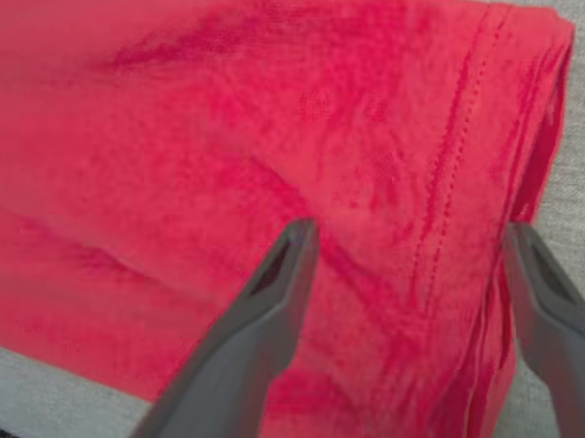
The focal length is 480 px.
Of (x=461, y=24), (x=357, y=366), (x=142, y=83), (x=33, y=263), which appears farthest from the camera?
(x=33, y=263)

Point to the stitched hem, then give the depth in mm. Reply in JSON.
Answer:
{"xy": [459, 162], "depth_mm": 105}

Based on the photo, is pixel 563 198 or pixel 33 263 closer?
pixel 563 198

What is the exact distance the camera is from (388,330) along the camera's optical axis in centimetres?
12.3

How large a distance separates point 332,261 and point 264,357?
0.172 feet

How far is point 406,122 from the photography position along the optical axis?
11.3 centimetres

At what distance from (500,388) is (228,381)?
0.075 meters

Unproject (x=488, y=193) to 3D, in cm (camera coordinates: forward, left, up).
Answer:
(10.5, -4.5, 0.6)

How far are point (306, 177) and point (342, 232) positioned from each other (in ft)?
0.061

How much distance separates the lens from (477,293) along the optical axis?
10.9 centimetres

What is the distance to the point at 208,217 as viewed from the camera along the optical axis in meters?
0.151

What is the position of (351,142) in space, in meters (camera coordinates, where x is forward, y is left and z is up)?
(0.125, -0.015, 0.020)

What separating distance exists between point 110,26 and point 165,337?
101 mm

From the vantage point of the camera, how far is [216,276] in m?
0.148

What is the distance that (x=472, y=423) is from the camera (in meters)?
0.115

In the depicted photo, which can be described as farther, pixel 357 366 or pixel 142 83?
pixel 142 83

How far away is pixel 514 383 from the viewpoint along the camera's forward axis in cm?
11.9

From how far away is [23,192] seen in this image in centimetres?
18.5
